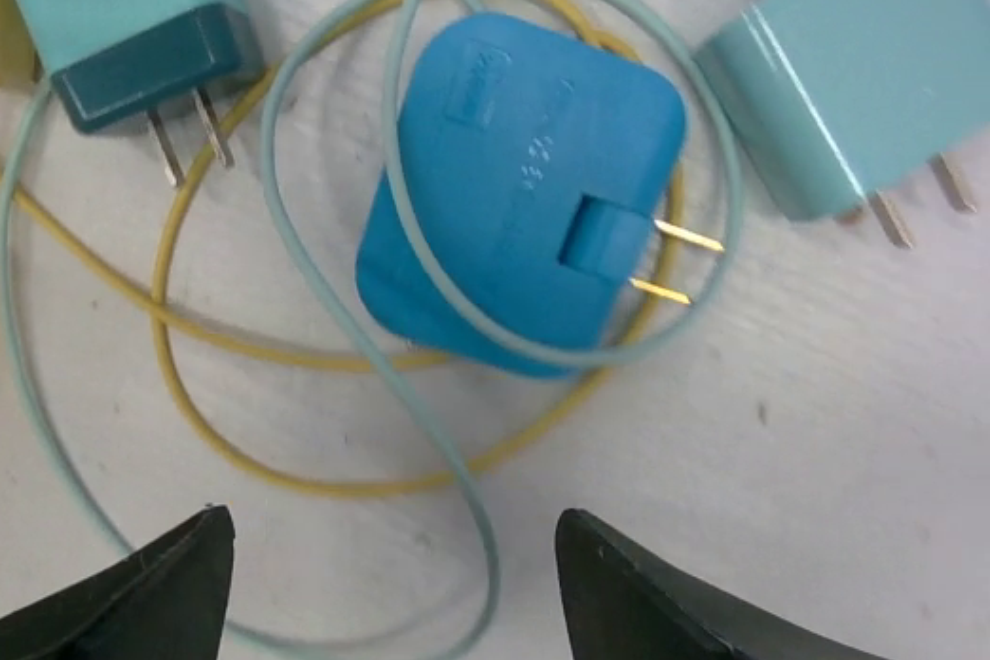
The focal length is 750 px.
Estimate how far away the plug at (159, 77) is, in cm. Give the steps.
True span ≈ 4.2 cm
Opposite edges: (52, 77), (256, 77)
Apparent span = 256 - 52 = 204 px
Distance from the camera = focal length · true span / apparent span = 750 · 4.2 / 204 = 15.4 cm
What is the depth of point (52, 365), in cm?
20.1
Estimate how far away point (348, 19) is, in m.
0.167
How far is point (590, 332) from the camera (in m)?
0.159
